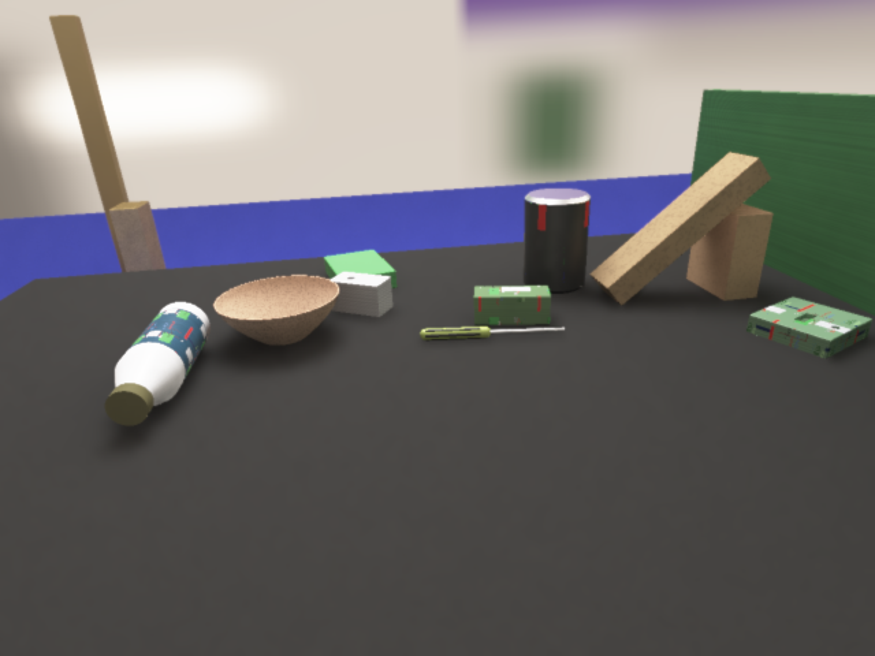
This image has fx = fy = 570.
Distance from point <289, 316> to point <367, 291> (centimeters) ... 11.6 cm
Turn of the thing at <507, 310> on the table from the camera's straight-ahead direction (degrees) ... 84 deg
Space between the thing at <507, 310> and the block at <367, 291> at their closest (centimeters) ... 9.7 cm
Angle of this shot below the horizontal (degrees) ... 24 deg
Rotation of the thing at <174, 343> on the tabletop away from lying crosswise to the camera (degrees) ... 83 deg
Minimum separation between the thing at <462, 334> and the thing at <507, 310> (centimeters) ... 2.3 cm
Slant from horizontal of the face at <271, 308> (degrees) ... 45 deg
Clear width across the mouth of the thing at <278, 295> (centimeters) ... 12.0 cm
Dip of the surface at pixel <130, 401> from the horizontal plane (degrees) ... 89 deg
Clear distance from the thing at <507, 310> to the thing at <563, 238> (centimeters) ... 5.4 cm
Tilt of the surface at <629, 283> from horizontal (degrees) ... 90 deg
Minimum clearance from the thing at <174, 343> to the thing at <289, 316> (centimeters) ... 1.2 cm
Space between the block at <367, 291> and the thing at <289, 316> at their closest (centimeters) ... 1.4 cm
